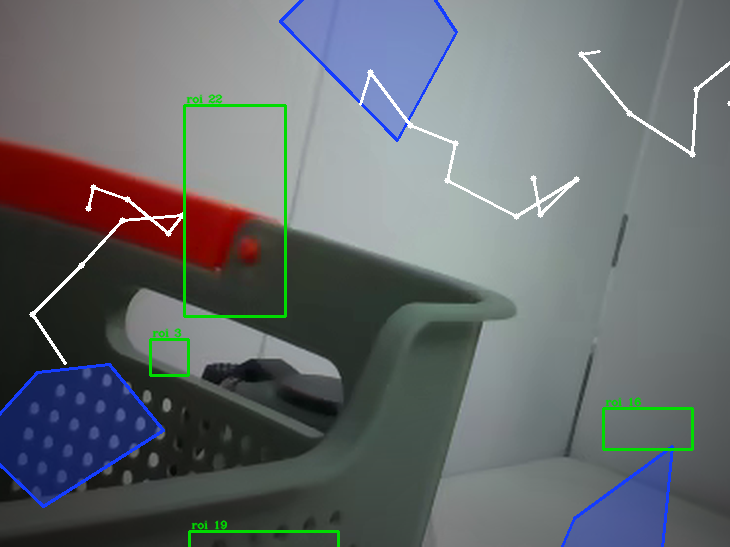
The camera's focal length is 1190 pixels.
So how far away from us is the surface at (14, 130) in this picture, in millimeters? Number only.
505
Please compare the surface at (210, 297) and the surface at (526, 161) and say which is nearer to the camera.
surface at (210, 297)
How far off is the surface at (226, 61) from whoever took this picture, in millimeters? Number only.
584
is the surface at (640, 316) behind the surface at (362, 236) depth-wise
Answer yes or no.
yes
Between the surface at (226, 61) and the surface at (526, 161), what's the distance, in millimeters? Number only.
298
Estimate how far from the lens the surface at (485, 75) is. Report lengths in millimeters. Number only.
758
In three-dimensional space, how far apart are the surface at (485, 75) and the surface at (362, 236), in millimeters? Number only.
143
